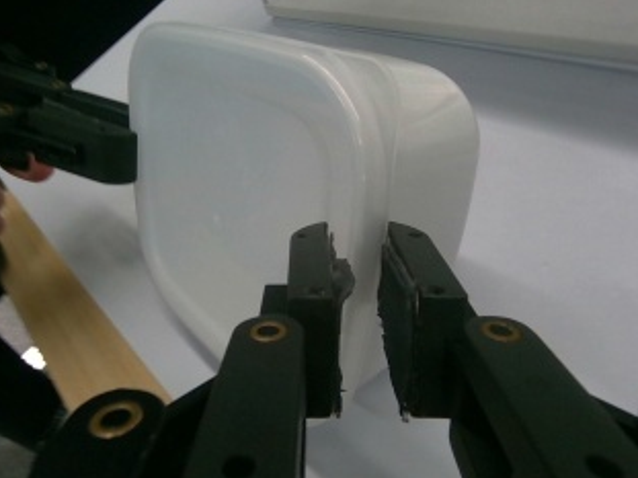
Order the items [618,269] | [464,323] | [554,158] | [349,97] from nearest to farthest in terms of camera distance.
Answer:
[464,323] < [349,97] < [618,269] < [554,158]

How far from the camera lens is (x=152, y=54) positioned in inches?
6.45

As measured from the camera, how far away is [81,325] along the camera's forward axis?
27.9cm

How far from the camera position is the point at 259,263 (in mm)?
161

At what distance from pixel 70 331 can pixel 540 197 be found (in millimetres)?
278

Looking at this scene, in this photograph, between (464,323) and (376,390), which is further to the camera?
(376,390)

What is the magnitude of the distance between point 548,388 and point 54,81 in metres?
0.219

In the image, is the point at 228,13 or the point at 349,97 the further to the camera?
the point at 228,13

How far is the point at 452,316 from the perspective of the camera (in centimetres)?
7.4

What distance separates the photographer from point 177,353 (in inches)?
8.72

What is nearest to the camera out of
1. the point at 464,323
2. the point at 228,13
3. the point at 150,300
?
the point at 464,323

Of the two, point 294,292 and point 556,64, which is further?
point 556,64

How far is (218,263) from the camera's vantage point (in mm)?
177

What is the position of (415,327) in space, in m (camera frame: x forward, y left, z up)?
(0.075, -0.016, -0.015)

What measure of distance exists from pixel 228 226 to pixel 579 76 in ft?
0.615

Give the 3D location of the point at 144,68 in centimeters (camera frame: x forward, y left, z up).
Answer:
(16.9, 6.7, 6.5)

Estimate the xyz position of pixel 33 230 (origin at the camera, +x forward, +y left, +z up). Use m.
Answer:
(0.351, 0.227, 0.007)

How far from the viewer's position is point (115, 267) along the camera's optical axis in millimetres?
273

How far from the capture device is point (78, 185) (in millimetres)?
340

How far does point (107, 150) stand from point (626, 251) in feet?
0.657

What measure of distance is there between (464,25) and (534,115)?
0.074 m

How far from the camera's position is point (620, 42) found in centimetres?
20.4

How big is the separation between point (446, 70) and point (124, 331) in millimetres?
235
